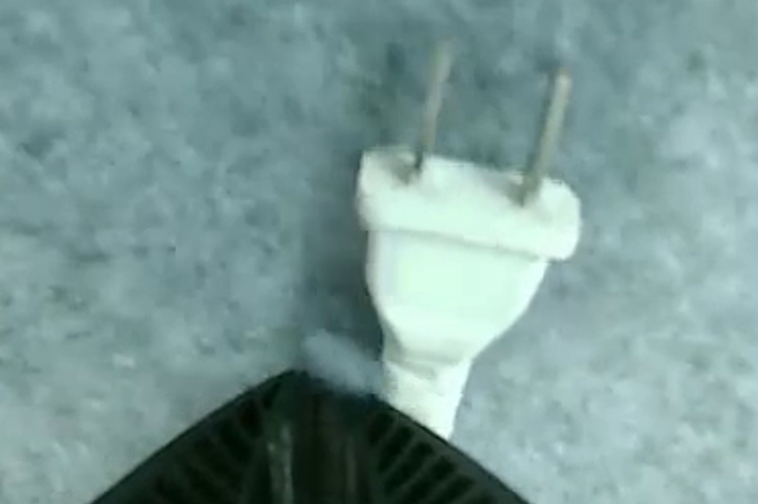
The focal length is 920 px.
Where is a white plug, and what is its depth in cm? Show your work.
Pixel: (468, 235)
Endpoints: (361, 160), (539, 279)
Apparent size = √((539 − 361)² + (279 − 160)²) = 214 px
Actual size ≈ 2.4 cm
Depth = focal length × actual size ÷ apparent size = 920 × 2.4 ÷ 214 = 10.3 cm
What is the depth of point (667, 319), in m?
0.114
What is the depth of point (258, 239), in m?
0.110
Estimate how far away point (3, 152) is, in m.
0.105
